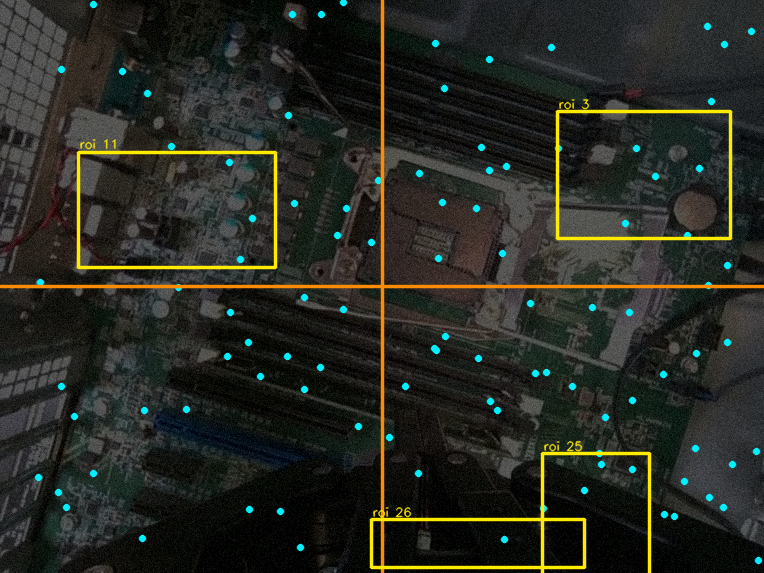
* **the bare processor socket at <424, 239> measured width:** 5.6 centimeters
